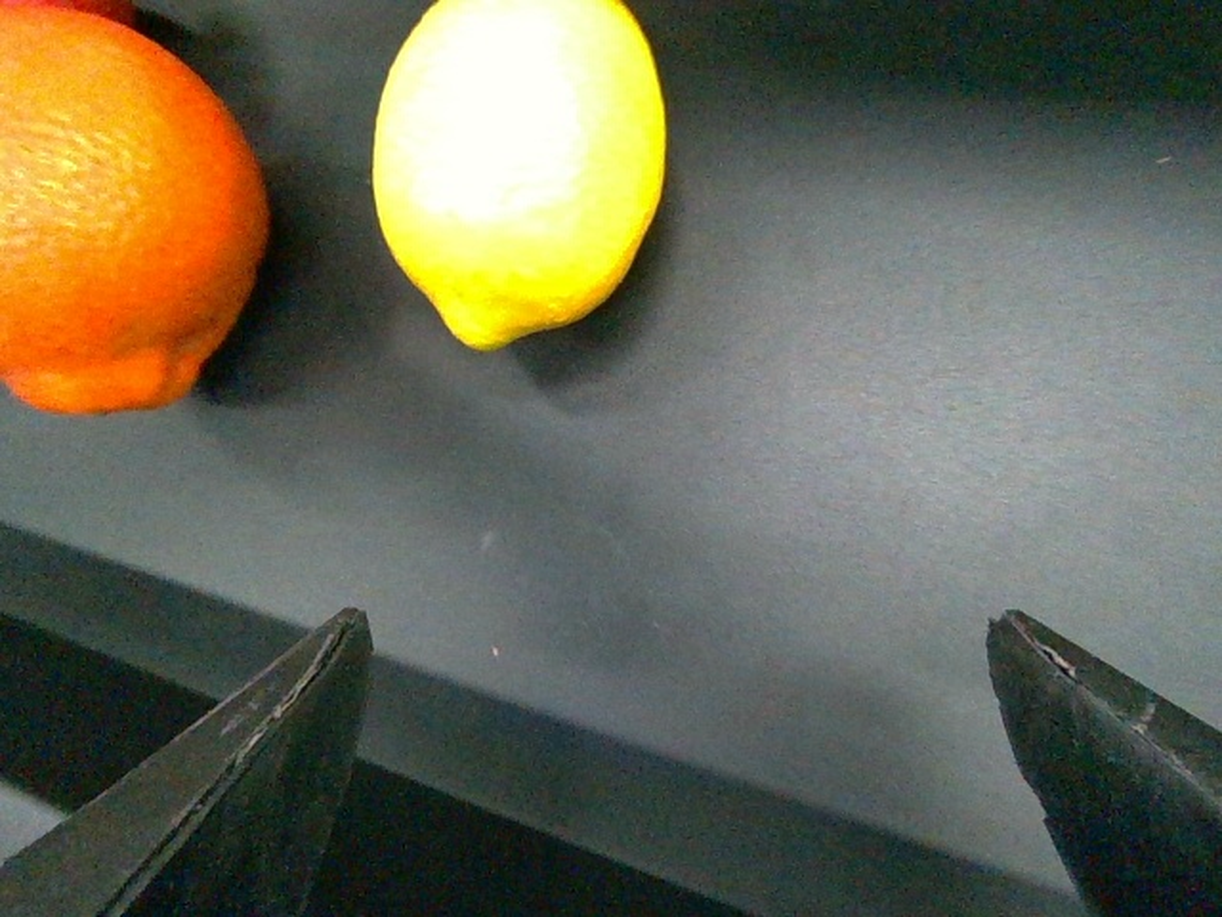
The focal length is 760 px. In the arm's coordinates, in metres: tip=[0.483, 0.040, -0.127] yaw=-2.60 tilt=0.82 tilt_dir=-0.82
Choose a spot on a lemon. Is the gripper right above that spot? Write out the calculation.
Lemon: pixel (520, 161)
Spot straight below the gripper: (723, 659)
Error right in the picture ≈ -0.029 m
Error up in the picture ≈ 0.087 m
Picture right, in the arm's axes = (cos(yaw), sin(yaw)) = (cos(-2.60), sin(-2.60)) = (-0.857, -0.516)
Picture up, in the arm's axes = (-sin(yaw), cos(yaw)) = (0.516, -0.857)
Move = error right × picture right + error up × picture up = -0.029 × (-0.857, -0.516) + 0.087 × (0.516, -0.857) = (0.070, -0.060) m
Goal = tip + move = (0.483, 0.040) + (0.070, -0.060) = (0.553, -0.020) m
Distance to move = √(0.070² + (-0.060)²) = 0.092 m
Lined up (within 0.02 m)? 0.092 ≥ 0.02, so no
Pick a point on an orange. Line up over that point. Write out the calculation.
Orange: pixel (115, 213)
Spot straight below the gripper: (723, 659)
Error right in the picture ≈ -0.117 m
Error up in the picture ≈ 0.085 m
Picture right, in the arm's axes = (cos(yaw), sin(yaw)) = (cos(-2.60), sin(-2.60)) = (-0.857, -0.516)
Picture up, in the arm's axes = (-sin(yaw), cos(yaw)) = (0.516, -0.857)
Move = error right × picture right + error up × picture up = -0.117 × (-0.857, -0.516) + 0.085 × (0.516, -0.857) = (0.144, -0.012) m
Goal = tip + move = (0.483, 0.040) + (0.144, -0.012) = (0.627, 0.028) m
Distance to move = √(0.144² + (-0.012)²) = 0.144 m
Lined up already (within 0.02 m)? 0.144 ≥ 0.02, so no
